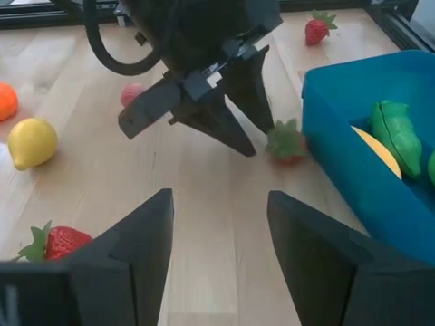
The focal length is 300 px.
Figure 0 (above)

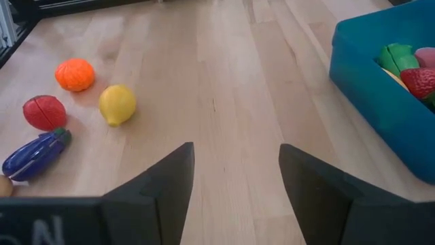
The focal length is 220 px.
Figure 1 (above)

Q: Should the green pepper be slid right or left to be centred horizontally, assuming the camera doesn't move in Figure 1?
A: left
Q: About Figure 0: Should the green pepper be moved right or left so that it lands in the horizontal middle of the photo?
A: left
